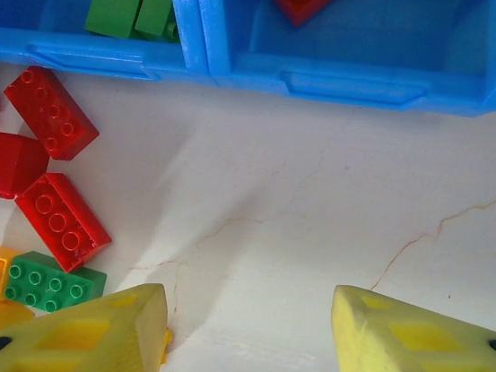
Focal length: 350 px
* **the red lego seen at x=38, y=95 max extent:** 6.5 cm
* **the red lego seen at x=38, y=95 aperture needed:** 3.5 cm
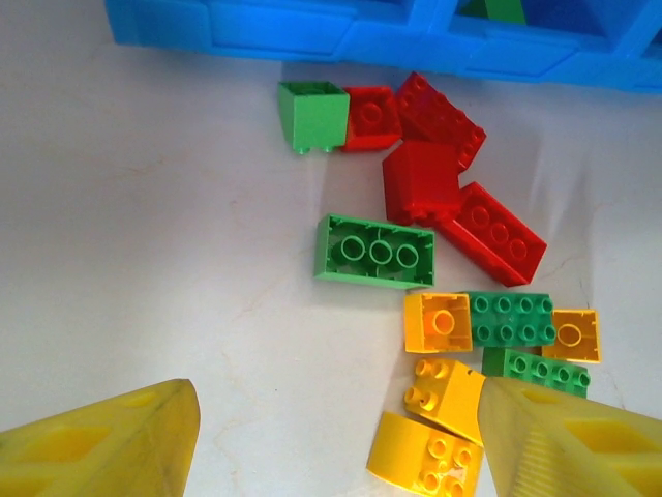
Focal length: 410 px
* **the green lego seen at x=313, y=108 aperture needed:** 3.9 cm
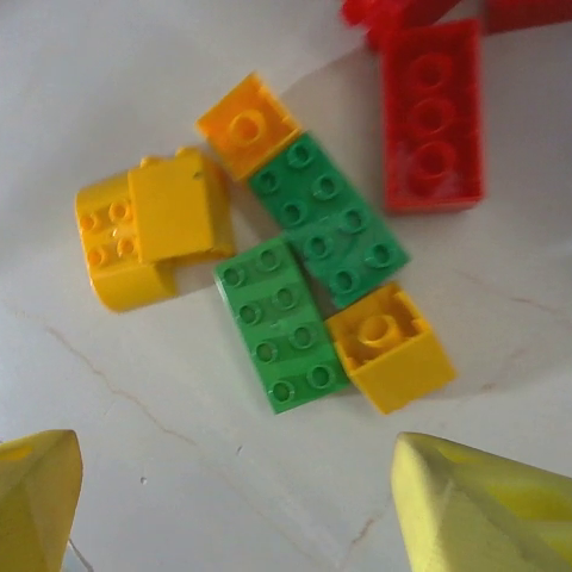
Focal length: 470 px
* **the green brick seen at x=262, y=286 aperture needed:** 3.1 cm
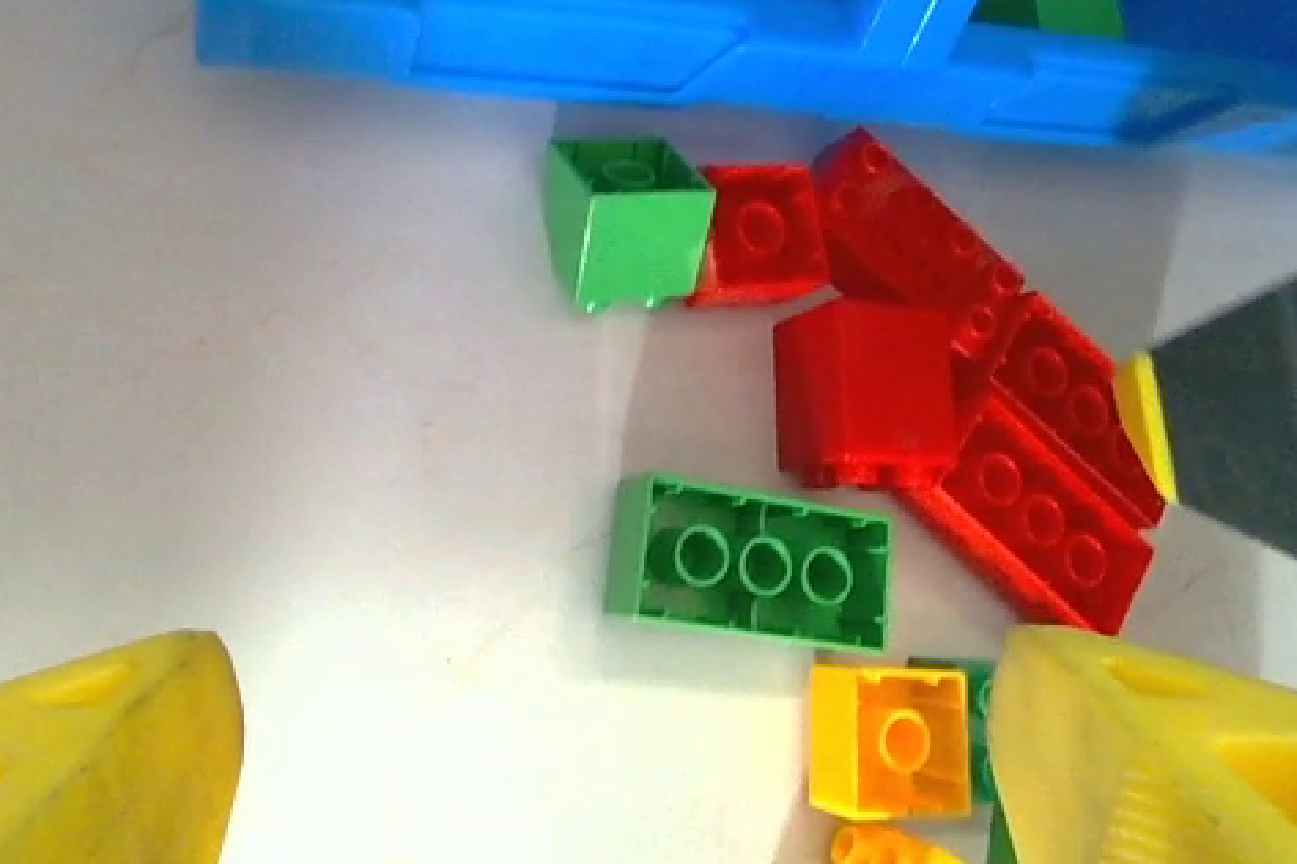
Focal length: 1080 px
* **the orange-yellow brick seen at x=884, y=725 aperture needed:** 3.6 cm
